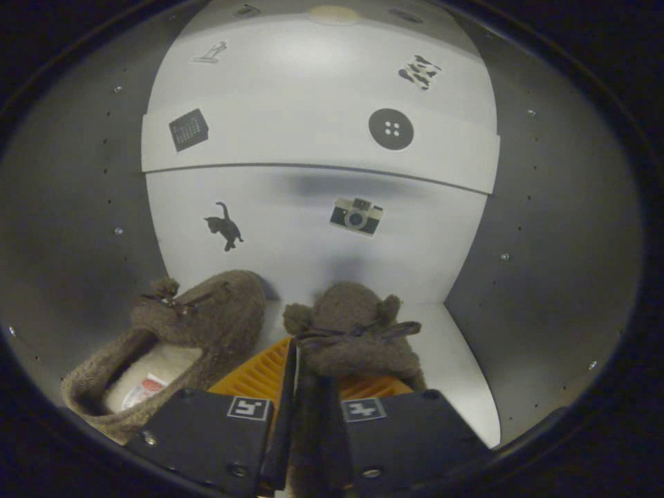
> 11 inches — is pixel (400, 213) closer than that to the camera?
yes
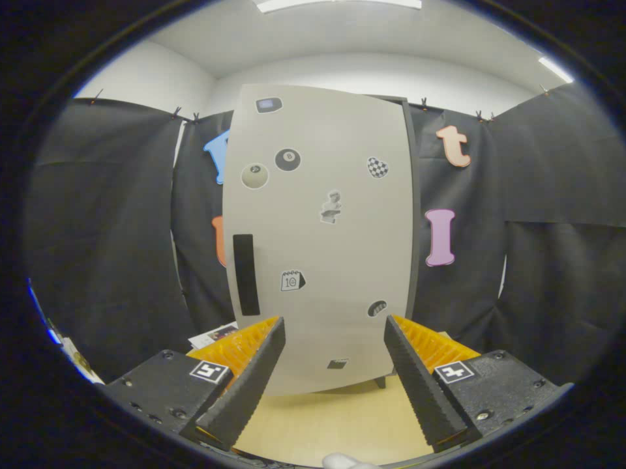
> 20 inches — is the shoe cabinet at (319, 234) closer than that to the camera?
yes
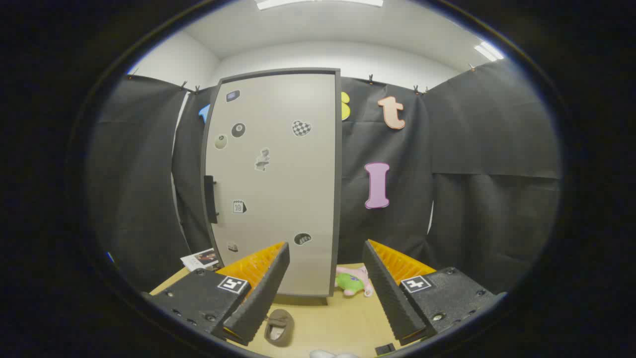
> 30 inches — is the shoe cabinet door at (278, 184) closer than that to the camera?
yes
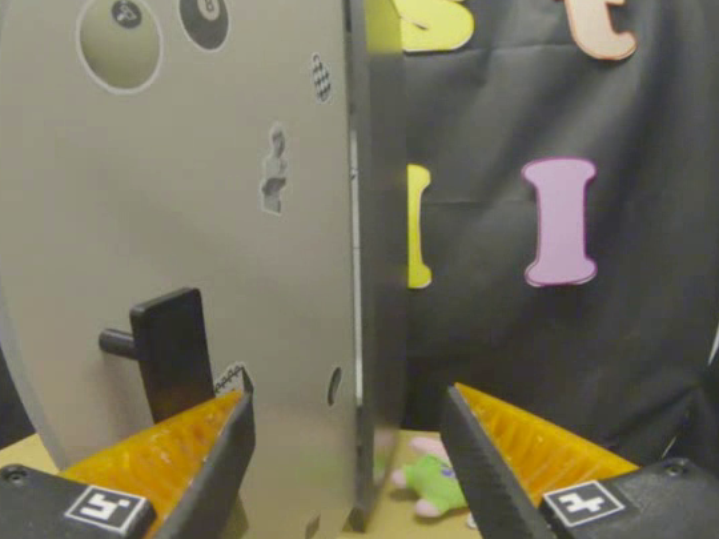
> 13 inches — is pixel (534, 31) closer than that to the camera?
no
